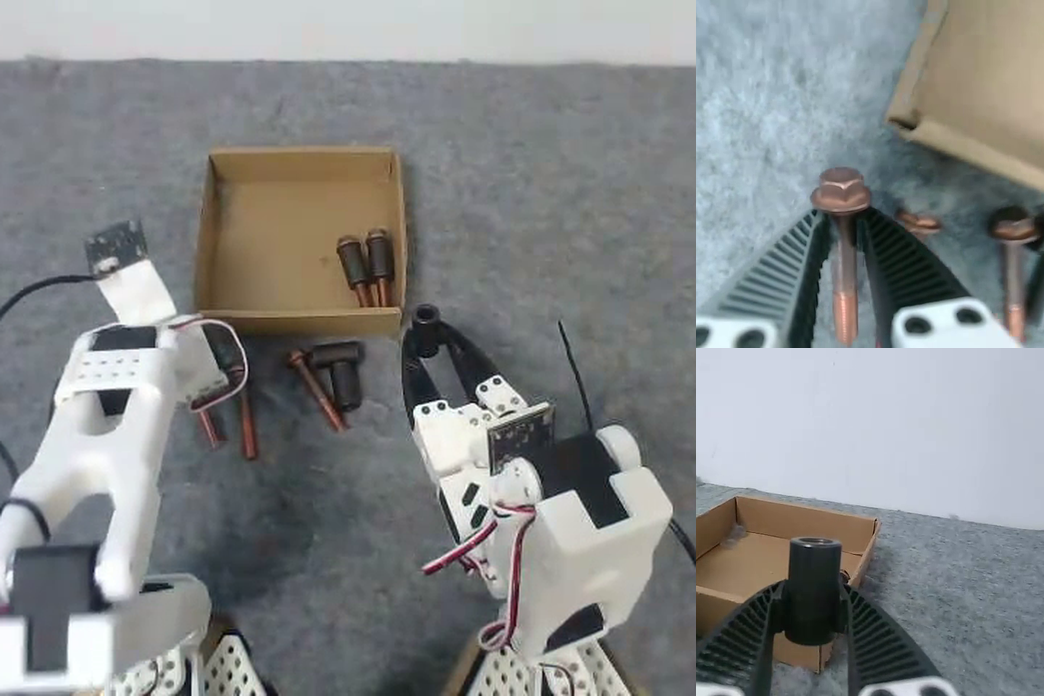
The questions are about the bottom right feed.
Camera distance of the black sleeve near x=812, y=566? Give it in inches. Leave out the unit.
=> 4.2
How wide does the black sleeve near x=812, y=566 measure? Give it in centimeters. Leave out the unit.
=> 1.8
